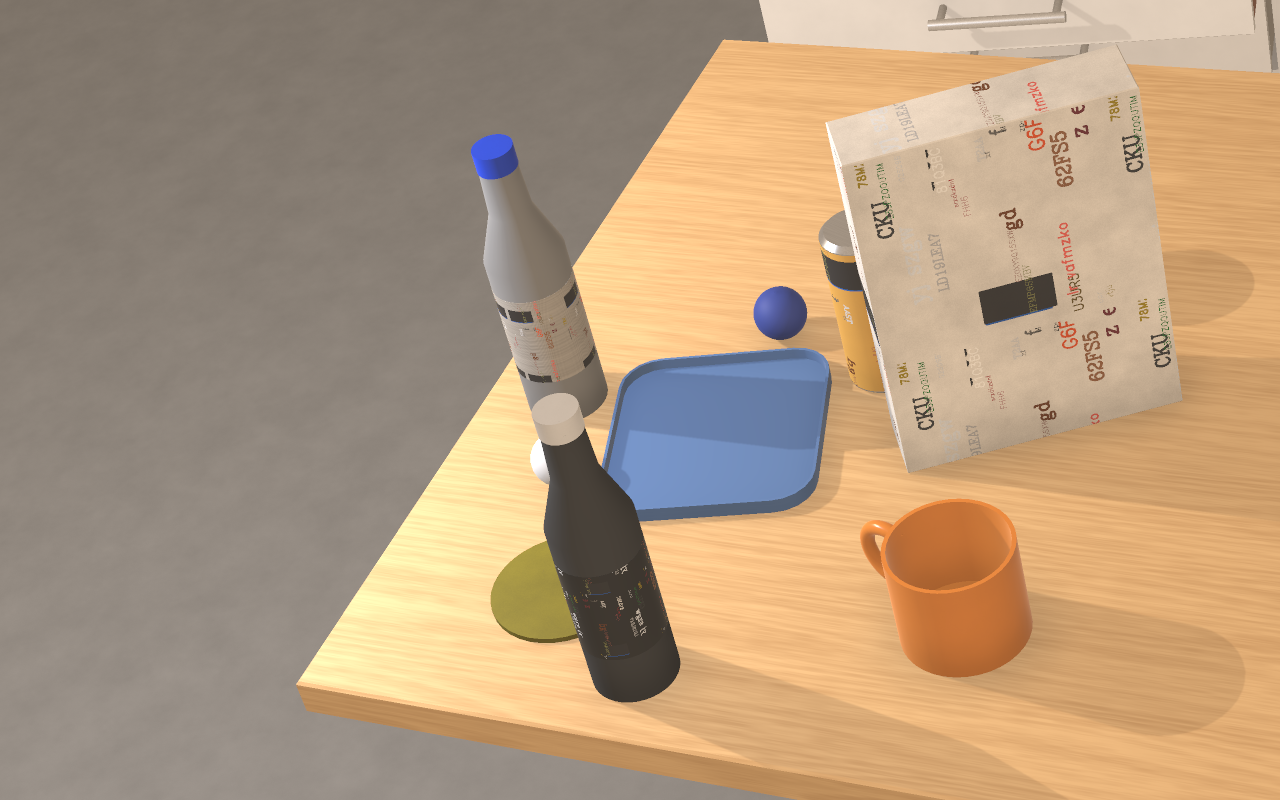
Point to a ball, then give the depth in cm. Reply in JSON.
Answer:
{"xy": [780, 313], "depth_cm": 220.6}

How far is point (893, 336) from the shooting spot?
79.30 inches

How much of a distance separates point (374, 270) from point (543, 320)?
1454 mm

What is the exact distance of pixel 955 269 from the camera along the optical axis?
1.99 meters

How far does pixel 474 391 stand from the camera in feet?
11.04

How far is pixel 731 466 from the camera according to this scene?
2.13m

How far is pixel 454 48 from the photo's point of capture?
392.6 cm

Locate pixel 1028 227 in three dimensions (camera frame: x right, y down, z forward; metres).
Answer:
(0.255, -0.113, 1.975)

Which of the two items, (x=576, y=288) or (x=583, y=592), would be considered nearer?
(x=583, y=592)

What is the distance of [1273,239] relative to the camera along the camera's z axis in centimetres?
219.7

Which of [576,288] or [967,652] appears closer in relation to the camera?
[967,652]

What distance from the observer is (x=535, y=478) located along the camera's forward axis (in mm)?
2175

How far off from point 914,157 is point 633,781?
1076 millimetres

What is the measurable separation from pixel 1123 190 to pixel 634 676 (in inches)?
17.72

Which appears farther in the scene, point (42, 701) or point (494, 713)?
point (42, 701)

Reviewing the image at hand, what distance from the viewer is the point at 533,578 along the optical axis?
208.7 cm

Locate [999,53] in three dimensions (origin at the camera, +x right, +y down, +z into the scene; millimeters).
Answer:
(370, -357, 3102)

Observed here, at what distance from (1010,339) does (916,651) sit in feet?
0.77
